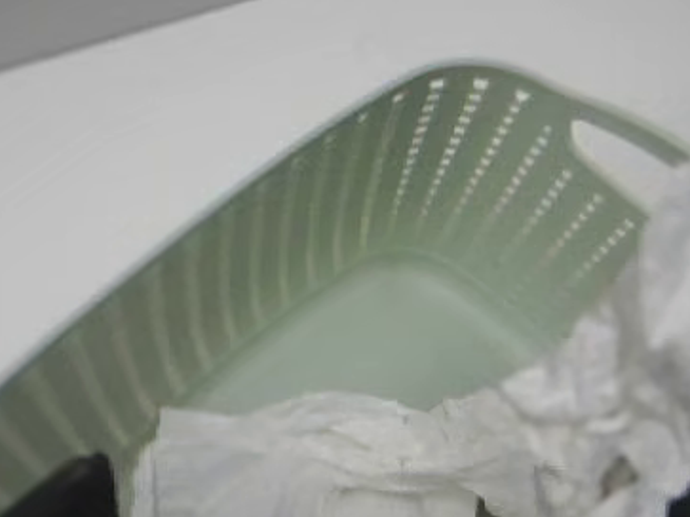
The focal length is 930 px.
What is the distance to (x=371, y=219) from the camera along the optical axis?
0.262m

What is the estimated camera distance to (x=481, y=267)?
288 mm

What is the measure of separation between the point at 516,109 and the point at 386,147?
0.035 m

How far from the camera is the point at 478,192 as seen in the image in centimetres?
26.4

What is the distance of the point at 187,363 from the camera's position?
0.827 feet

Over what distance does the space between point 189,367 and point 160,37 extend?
0.133 metres

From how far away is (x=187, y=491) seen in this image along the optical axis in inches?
9.55

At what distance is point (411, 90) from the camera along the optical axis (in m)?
0.218

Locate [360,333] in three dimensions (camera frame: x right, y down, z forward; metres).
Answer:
(0.005, 0.023, 0.289)

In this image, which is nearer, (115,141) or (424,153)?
(424,153)

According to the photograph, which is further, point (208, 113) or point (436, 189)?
point (208, 113)

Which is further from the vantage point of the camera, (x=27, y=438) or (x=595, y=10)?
(x=595, y=10)

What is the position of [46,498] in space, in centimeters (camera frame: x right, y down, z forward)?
(-3.3, 2.7, 10.3)

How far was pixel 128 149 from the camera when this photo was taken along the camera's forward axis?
309mm

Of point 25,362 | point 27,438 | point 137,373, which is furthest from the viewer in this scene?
point 137,373

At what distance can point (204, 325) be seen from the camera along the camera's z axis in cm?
24.2

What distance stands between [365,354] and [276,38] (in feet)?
0.406

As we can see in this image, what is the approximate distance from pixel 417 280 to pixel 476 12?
0.393 ft

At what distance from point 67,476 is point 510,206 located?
178 millimetres

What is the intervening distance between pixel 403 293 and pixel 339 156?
8.4 cm

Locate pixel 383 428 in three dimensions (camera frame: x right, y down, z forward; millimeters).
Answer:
(11, 47, 256)

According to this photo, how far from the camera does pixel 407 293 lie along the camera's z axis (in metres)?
0.296

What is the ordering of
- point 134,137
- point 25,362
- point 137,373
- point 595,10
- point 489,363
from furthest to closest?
point 595,10 → point 134,137 → point 489,363 → point 137,373 → point 25,362
